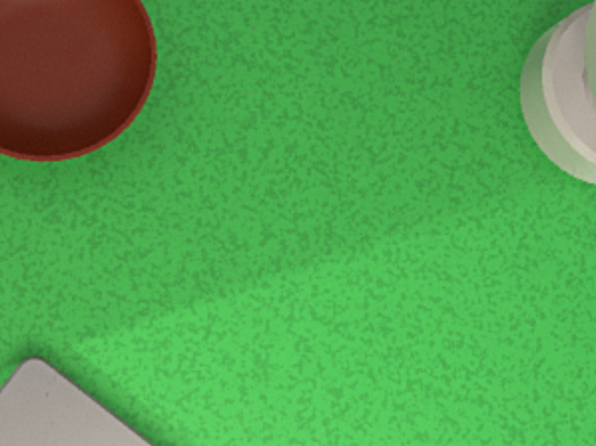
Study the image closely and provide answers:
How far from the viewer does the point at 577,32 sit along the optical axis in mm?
553

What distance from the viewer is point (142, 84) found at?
498mm

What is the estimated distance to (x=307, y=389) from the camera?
0.518 metres

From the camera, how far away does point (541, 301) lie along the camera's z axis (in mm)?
559

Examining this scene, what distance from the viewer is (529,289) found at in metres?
0.559

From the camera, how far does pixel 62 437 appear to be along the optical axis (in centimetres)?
47.1

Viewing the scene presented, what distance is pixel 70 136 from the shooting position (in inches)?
19.58
